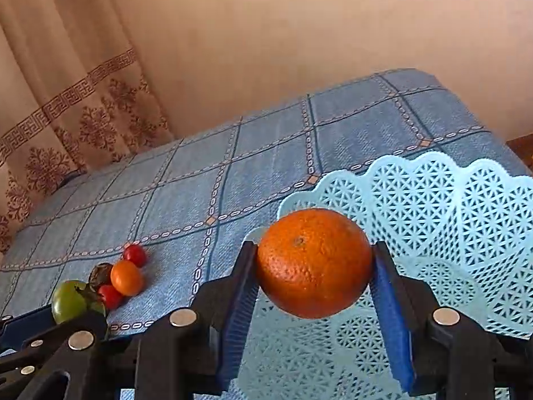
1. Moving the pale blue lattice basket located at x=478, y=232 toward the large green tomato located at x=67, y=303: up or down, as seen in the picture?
Down
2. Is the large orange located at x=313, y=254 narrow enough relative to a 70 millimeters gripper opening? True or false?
True
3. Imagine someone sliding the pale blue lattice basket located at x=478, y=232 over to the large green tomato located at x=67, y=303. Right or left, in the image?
Left
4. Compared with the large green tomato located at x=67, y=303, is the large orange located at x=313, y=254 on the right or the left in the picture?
Right
